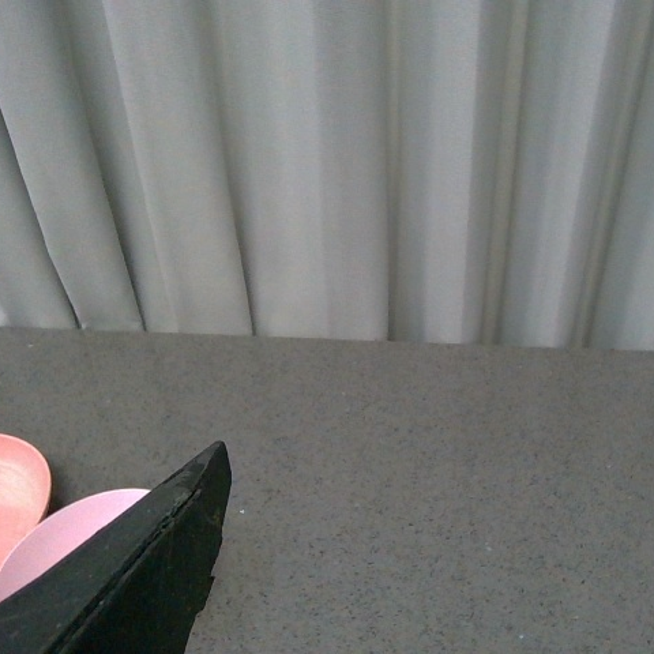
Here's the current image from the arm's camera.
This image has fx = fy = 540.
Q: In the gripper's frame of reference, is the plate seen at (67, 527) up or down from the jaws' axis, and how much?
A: down: 0.245 m
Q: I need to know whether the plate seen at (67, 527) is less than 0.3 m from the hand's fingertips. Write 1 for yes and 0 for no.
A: 0
